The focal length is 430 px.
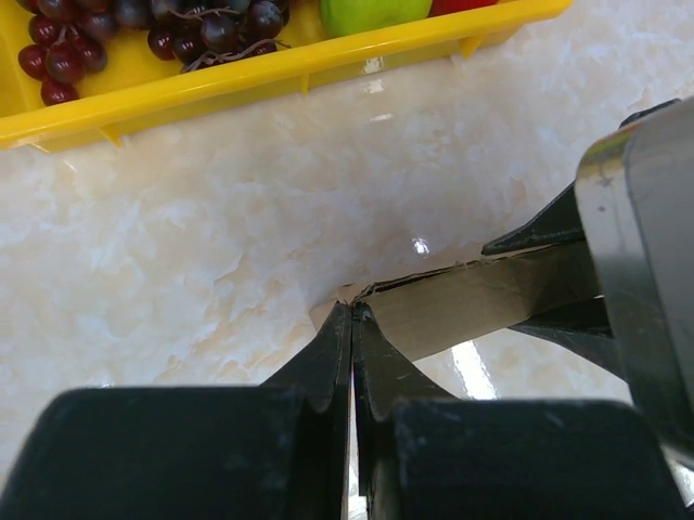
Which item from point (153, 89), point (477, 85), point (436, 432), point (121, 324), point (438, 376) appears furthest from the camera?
point (477, 85)

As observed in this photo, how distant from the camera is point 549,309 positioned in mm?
174

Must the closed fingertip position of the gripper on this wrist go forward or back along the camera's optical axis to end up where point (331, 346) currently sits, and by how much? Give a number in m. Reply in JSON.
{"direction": "back", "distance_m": 0.046}

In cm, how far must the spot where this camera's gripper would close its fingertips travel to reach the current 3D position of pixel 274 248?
15.1

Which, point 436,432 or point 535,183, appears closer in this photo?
point 436,432

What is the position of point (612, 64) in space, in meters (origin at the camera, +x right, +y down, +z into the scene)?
(0.213, -0.161, 0.344)

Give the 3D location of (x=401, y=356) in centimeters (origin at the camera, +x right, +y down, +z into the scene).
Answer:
(1.1, 2.2, 9.6)

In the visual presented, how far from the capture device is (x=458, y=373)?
302mm

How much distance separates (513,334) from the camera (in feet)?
1.021

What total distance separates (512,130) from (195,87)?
22.9 cm

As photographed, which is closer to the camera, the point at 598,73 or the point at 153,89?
the point at 153,89

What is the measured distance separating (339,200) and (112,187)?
0.150m

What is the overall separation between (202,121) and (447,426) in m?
0.296

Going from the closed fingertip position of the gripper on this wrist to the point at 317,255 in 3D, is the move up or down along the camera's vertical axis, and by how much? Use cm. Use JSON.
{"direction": "up", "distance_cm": 2.3}

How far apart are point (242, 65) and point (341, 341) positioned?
18.6 centimetres

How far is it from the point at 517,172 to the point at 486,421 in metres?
0.322

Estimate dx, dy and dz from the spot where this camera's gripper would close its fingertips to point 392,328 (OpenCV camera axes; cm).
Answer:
(1.4, 0.6, 0.8)

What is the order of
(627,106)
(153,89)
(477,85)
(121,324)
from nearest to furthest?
1. (153,89)
2. (121,324)
3. (477,85)
4. (627,106)

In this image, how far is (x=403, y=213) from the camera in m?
0.305

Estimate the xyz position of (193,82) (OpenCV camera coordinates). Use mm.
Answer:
(-85, -95, 225)

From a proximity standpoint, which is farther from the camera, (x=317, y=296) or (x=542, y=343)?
(x=542, y=343)

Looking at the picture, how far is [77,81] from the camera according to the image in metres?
0.254

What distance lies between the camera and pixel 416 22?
24.8 centimetres

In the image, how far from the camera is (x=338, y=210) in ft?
0.974

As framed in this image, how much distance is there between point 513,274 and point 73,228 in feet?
0.863

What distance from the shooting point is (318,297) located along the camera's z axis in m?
0.290

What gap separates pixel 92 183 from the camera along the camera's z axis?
272 millimetres
